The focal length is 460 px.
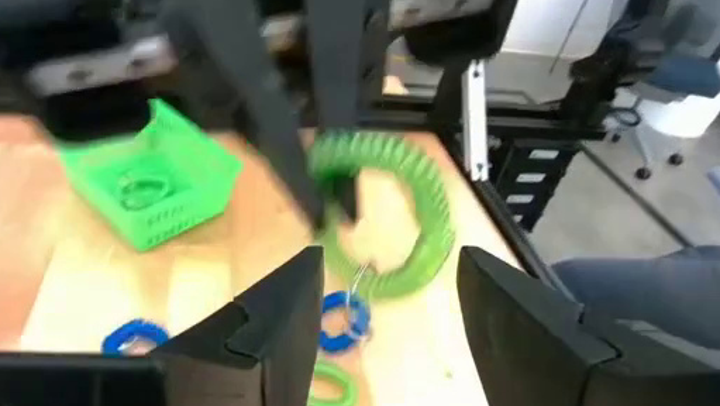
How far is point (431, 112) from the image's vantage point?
0.63m

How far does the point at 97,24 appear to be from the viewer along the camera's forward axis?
0.14m

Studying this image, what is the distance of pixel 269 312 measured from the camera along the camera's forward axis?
0.230 ft

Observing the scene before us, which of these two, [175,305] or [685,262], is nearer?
[175,305]

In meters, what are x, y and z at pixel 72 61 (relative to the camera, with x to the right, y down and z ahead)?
(-0.095, -0.047, 0.144)

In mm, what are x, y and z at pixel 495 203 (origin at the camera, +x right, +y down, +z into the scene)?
(157, 1, 542)

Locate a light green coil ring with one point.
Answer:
[421, 217]

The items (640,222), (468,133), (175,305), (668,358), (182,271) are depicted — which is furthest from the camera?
(640,222)

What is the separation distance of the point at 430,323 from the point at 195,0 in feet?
1.05

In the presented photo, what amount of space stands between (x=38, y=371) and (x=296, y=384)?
0.06m

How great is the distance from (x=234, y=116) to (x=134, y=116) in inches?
1.92

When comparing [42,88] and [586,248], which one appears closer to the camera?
[42,88]

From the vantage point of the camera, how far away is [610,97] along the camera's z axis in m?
0.66

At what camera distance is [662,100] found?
217.8 cm

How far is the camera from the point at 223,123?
16.4cm

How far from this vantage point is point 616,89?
646 millimetres

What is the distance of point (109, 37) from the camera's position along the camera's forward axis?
14.6 cm

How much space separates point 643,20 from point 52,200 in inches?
28.10
